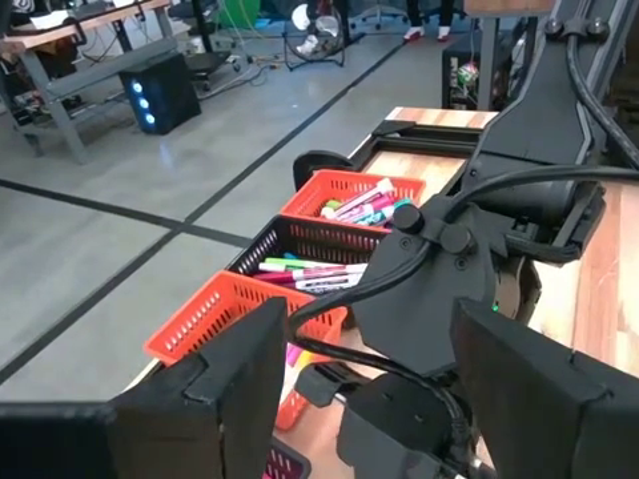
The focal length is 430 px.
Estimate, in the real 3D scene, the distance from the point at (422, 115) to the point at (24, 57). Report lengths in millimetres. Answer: 2924 mm
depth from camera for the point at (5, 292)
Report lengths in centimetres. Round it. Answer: 205 cm
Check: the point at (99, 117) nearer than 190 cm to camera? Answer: no
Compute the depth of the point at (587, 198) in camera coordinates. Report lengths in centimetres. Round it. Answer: 19 cm
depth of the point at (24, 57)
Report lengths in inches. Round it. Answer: 107 in
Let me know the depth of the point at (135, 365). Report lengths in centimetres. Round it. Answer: 156 cm
